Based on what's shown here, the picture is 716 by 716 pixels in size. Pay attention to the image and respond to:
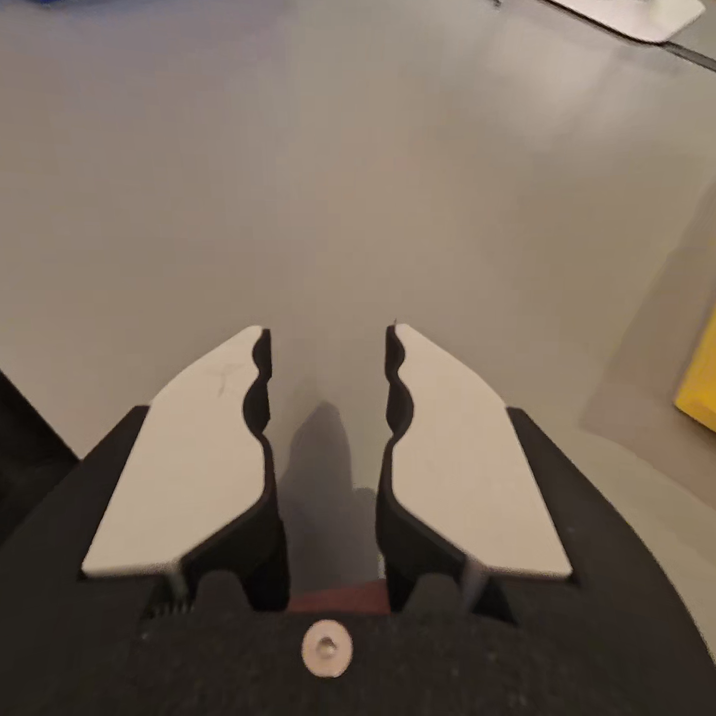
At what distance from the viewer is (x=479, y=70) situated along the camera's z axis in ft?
1.131

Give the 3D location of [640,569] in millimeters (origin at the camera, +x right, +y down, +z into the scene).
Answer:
(42, 32, 64)

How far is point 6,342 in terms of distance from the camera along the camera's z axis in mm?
166

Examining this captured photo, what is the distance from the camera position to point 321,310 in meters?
0.201

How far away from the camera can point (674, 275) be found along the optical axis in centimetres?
25.3

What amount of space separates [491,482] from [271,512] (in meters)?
0.040

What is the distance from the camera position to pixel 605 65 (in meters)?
0.381

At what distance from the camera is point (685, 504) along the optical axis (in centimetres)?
18.1

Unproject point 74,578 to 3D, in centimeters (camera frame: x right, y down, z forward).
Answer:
(-4.1, 3.2, 5.7)

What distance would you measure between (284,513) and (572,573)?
11.0cm

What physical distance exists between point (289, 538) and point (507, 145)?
289mm

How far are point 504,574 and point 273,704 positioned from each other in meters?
0.036

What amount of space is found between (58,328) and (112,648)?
169mm

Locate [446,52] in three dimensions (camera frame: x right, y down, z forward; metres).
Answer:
(0.071, -0.253, 0.352)

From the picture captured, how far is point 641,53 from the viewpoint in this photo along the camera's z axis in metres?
0.405

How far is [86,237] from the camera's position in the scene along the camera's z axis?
20.0cm

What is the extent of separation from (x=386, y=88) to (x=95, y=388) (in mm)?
288

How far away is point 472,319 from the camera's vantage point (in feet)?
0.700
